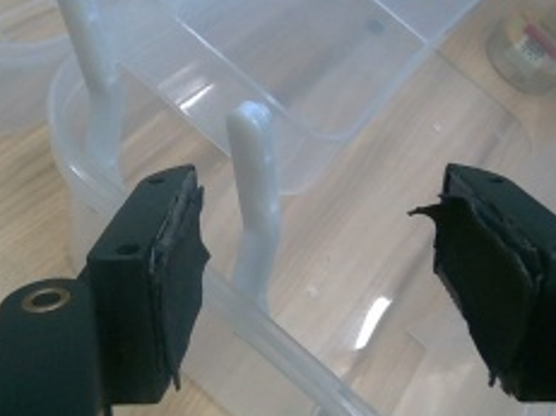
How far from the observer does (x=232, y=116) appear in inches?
4.63

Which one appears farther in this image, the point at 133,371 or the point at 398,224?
the point at 398,224

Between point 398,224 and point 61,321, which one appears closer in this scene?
point 61,321

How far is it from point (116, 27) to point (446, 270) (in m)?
0.100

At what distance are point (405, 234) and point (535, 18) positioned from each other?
18.5 cm

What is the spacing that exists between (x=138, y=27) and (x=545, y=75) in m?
0.345

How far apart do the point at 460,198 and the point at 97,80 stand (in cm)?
10.0

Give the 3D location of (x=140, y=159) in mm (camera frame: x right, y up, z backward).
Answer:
(-71, 25, -271)

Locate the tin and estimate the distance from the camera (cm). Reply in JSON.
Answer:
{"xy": [533, 42], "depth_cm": 37.2}

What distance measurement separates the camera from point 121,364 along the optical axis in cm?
8.1

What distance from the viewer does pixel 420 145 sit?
34.6cm

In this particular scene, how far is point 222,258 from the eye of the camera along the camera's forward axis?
0.261 m

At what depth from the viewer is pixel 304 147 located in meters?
0.120

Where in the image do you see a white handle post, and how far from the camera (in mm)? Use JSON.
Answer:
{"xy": [253, 198], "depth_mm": 133}

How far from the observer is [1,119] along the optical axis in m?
0.248

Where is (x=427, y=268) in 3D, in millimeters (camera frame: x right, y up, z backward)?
(86, -35, -301)

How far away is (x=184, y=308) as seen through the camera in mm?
92

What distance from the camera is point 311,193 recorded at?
0.298 meters

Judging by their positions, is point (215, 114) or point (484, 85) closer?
point (215, 114)
